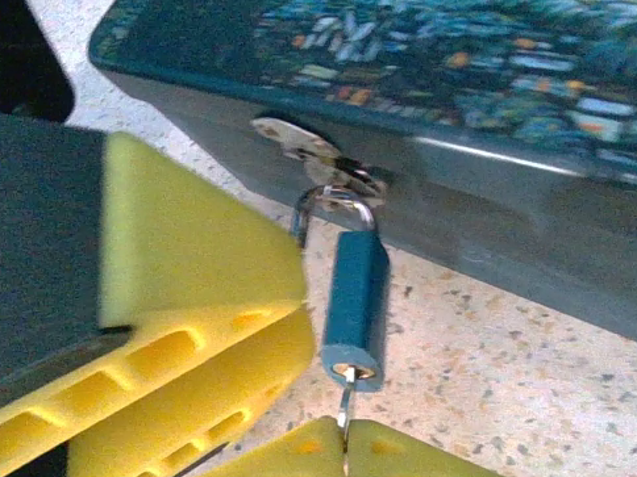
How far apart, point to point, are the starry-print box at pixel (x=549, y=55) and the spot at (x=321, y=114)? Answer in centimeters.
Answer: Roughly 3.9 centimeters
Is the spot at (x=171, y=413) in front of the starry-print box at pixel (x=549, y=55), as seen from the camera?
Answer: No
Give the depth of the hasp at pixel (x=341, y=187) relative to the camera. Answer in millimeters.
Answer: Roughly 111 millimeters
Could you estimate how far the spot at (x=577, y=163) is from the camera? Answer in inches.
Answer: Roughly 2.6 inches
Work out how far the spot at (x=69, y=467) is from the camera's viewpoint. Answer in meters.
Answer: Roughly 0.105 meters
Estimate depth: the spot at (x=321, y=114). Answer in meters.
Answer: Roughly 0.094 meters
